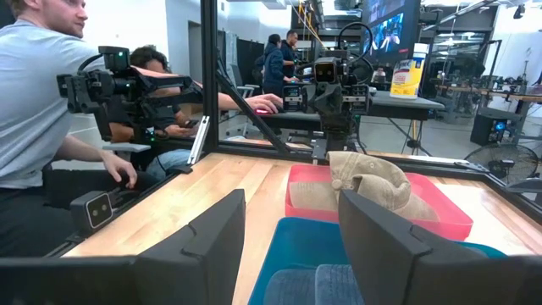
Input: how far away is the point at (201, 246) from the camera in this shot
Give it in mm. A rough figure will do. Return JSON.
Output: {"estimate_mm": 61}
Input: depth of the point at (268, 284)
Give it in mm. A rough figure will do. Return JSON.
Output: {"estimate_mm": 298}
Input: What distance separates the point at (253, 22) from the camera? Give it in mm. A rough figure will do. Return JSON.
Output: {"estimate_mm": 4537}
Input: Along the viewing direction, how far away is the point at (223, 80)? Give it in mm. A rough figure will do. Return JSON.
Output: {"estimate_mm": 771}
Input: does the point at (295, 285) sit closer to the lens than the point at (309, 125) does
Return JSON.
Output: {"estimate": true}
Input: Camera-to-point at (170, 151) range? Give it in mm. A rough figure will do. Return JSON.
Output: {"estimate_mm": 876}
